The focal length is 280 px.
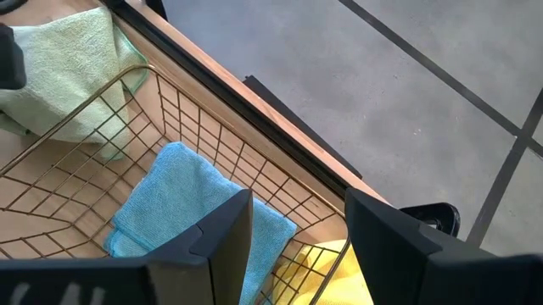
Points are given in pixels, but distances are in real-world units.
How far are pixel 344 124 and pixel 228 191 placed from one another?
1.121 meters

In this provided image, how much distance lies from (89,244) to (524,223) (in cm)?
186.8

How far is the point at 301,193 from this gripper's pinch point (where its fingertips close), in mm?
289

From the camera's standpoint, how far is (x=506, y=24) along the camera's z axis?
182.9cm

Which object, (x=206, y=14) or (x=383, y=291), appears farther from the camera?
(x=206, y=14)

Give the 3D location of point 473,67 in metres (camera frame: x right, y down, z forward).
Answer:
(1.205, -0.525, 1.656)

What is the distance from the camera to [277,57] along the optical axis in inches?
56.40

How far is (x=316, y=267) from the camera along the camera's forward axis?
30.9 cm

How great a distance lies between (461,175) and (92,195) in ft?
5.284

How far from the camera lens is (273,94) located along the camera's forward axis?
1360 mm

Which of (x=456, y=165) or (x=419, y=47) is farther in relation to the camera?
(x=419, y=47)

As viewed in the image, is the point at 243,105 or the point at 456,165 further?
the point at 456,165

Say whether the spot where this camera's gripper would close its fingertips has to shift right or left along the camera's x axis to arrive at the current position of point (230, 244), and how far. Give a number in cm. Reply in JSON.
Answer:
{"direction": "left", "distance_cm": 2.2}

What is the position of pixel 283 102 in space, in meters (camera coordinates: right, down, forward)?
(0.043, -0.249, 1.355)

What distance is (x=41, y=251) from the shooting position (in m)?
0.321

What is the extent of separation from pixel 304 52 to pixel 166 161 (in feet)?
4.229

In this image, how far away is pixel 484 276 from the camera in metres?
0.044

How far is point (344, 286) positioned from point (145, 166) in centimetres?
29.1

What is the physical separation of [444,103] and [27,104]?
175.6cm

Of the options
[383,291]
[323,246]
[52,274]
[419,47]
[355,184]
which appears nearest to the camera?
[52,274]

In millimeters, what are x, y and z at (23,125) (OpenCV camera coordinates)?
(-316, -35, 341)

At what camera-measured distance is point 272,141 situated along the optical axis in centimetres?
40.8

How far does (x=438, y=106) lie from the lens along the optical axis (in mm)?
1525

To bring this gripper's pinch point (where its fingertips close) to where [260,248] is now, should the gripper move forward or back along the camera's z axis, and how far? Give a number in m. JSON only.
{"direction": "forward", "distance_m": 0.237}

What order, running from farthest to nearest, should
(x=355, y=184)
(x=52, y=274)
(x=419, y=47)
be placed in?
(x=419, y=47) → (x=355, y=184) → (x=52, y=274)

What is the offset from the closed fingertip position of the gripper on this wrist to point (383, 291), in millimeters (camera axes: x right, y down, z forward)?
(20, 20, -33)

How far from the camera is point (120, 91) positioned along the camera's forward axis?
369 mm
